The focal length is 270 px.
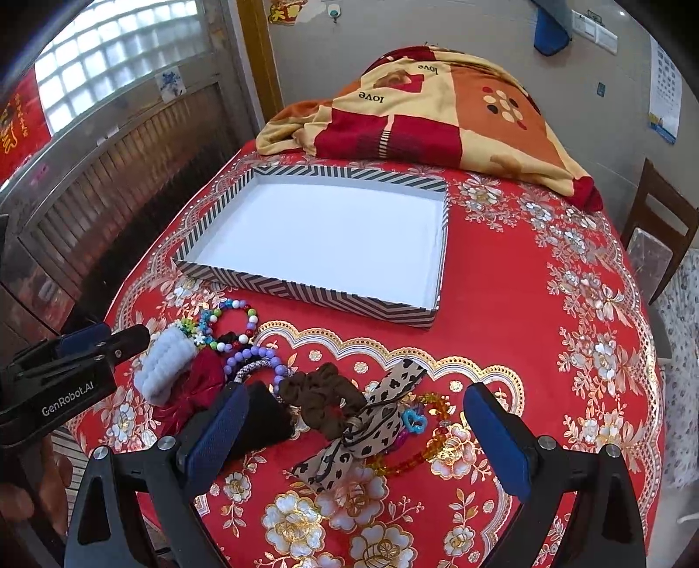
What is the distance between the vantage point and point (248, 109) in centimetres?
62.7

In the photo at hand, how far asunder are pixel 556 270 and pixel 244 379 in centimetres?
40.4

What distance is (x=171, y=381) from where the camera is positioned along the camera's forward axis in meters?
0.217

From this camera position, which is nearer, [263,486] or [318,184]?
[263,486]

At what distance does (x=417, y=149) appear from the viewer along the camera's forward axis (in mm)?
402

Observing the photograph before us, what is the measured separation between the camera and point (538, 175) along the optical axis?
1.242ft

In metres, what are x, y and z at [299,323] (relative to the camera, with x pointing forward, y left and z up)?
(0.273, 0.054, -0.014)

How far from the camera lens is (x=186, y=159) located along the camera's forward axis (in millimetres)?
497

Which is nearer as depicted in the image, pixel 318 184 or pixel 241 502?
pixel 241 502

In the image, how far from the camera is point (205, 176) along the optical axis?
580 millimetres

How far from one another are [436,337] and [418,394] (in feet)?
0.196

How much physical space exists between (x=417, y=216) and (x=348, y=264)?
128 millimetres

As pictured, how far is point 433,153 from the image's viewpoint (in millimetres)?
399

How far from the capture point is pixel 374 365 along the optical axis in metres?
0.243

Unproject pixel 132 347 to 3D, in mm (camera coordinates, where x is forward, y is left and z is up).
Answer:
(132, 143, -24)

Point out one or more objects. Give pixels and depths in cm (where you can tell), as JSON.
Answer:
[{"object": "leopard-print ribbon", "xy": [362, 428], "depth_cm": 17.7}, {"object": "striped tray", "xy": [305, 291], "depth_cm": 25.8}, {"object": "wooden chair", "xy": [659, 227]}, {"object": "brown scrunchie", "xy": [323, 393], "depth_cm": 19.1}, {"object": "white fluffy scrunchie", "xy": [163, 365], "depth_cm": 21.3}, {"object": "dark red bow", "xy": [196, 388], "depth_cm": 21.0}]

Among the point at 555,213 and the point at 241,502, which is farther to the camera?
the point at 555,213

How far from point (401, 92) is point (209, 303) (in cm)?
55.0
